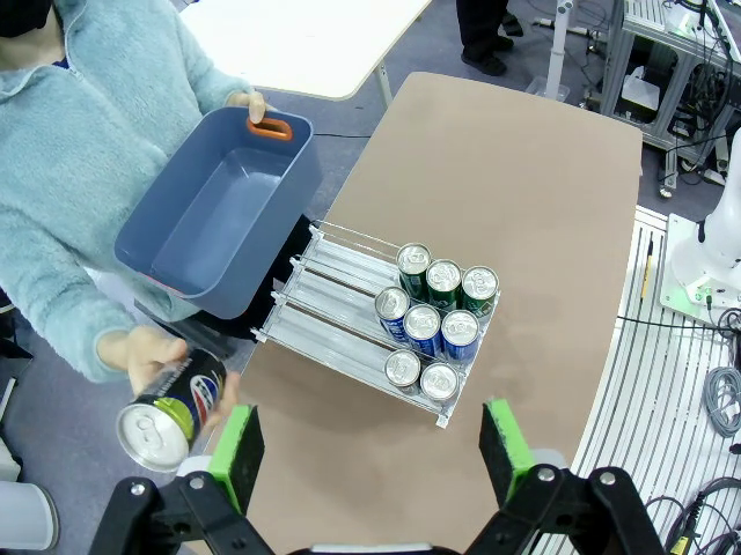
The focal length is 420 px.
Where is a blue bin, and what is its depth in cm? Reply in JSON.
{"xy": [206, 231], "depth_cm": 61.9}
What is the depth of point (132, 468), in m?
1.580
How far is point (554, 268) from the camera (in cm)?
70.8
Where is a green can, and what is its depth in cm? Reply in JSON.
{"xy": [444, 272], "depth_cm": 59.2}
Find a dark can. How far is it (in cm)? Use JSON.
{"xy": [160, 424], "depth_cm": 28.2}
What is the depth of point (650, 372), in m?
0.715
